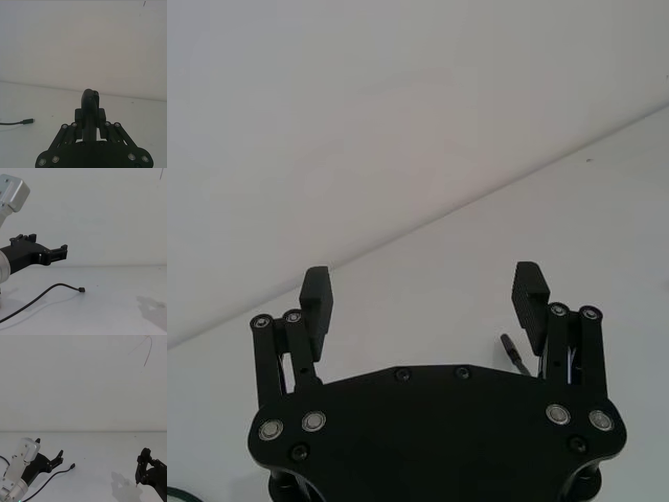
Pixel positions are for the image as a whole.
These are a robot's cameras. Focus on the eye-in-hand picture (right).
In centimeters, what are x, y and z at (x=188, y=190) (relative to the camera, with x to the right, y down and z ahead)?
(-23.8, -6.2, 41.9)

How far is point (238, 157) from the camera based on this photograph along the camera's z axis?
0.44 metres

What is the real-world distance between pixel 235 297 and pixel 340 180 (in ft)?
0.64

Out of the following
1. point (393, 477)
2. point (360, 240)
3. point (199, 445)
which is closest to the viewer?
point (393, 477)

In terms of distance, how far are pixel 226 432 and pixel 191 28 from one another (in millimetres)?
393

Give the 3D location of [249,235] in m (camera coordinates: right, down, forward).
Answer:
(-0.196, -0.018, 0.477)

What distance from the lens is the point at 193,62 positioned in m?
0.38

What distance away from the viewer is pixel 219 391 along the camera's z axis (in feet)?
1.50

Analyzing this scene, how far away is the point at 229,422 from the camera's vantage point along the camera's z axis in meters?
0.42

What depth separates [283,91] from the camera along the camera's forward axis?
1.423 feet

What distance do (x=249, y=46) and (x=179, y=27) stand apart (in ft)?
0.20

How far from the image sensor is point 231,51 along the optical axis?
39.5 cm

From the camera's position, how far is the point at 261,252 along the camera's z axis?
0.49m

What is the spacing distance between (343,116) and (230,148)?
12.9 centimetres

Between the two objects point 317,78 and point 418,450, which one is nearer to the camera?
point 418,450

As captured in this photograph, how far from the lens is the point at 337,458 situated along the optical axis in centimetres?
10.1

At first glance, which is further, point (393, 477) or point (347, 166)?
point (347, 166)

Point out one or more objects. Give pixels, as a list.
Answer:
- plug (514, 350)
